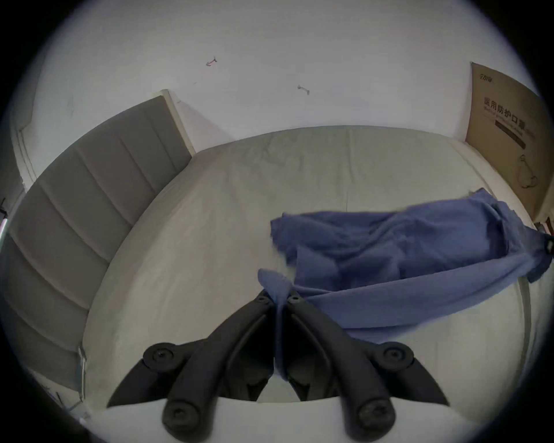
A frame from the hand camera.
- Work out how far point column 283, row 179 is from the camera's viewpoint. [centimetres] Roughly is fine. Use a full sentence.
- The picture puts point column 283, row 179 at a depth of 37 cm.
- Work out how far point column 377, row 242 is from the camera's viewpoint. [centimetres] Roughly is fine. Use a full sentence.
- The picture puts point column 377, row 242 at a depth of 20 cm.
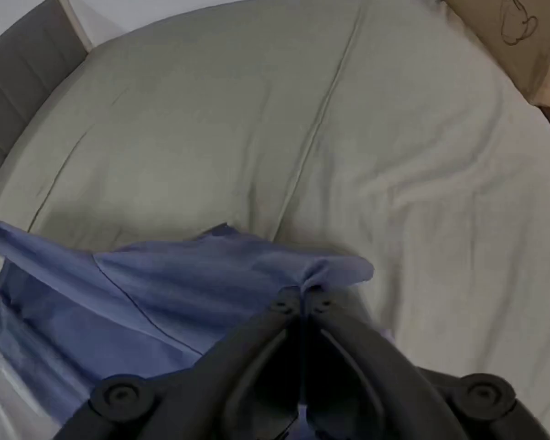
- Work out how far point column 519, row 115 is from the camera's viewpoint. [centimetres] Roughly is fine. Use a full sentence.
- The picture puts point column 519, row 115 at a depth of 28 cm.
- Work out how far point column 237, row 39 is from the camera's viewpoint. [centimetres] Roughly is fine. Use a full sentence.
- The picture puts point column 237, row 39 at a depth of 50 cm.
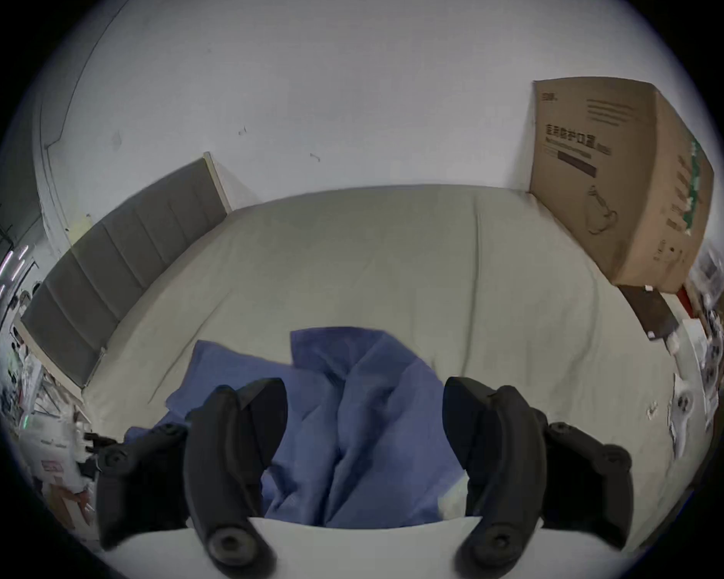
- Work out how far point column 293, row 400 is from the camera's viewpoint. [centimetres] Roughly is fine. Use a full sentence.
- The picture puts point column 293, row 400 at a depth of 25 cm.
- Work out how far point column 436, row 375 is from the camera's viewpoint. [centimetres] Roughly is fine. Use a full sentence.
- The picture puts point column 436, row 375 at a depth of 25 cm.
